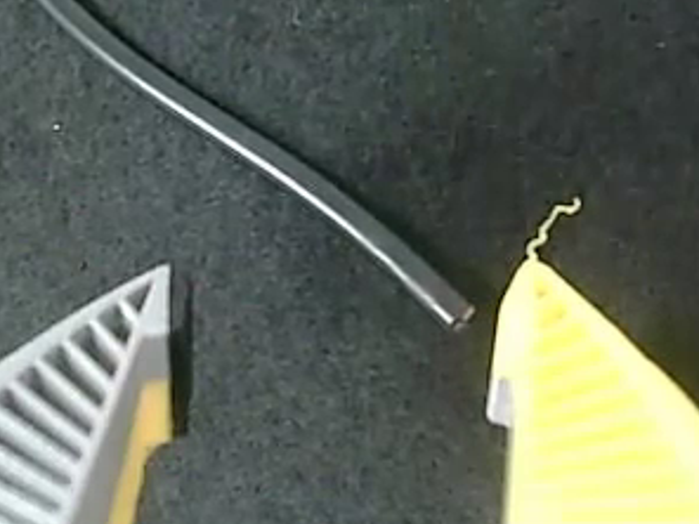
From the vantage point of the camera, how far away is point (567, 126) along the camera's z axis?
150 millimetres

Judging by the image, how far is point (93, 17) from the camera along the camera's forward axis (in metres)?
0.165

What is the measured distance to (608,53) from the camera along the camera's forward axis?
14.8 cm

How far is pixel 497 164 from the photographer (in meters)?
0.152

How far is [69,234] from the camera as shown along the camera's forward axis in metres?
0.166

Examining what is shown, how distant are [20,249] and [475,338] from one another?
0.237ft

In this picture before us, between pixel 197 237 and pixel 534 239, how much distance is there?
0.161ft

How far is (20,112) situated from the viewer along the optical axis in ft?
0.550

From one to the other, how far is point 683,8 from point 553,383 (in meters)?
0.063

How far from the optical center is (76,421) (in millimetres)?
102

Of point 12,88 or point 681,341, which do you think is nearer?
point 681,341

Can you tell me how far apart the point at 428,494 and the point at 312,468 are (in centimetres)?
1.6

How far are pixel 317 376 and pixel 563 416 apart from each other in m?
0.057

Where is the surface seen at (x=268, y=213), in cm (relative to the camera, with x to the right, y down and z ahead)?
(-1.2, -0.7, 15.9)

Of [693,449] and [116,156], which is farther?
[116,156]

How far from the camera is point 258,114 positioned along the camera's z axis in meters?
0.159

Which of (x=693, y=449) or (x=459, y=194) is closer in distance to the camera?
(x=693, y=449)

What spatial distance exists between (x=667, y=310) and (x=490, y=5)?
0.047 m

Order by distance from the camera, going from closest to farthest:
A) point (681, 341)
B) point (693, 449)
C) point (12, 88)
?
point (693, 449) → point (681, 341) → point (12, 88)

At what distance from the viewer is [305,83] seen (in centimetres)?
15.7

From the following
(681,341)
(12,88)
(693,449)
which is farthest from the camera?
(12,88)

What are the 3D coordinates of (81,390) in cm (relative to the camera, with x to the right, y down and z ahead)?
(-2.7, 1.3, 10.7)

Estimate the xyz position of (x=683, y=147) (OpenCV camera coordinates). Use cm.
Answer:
(4.4, -1.5, 14.7)
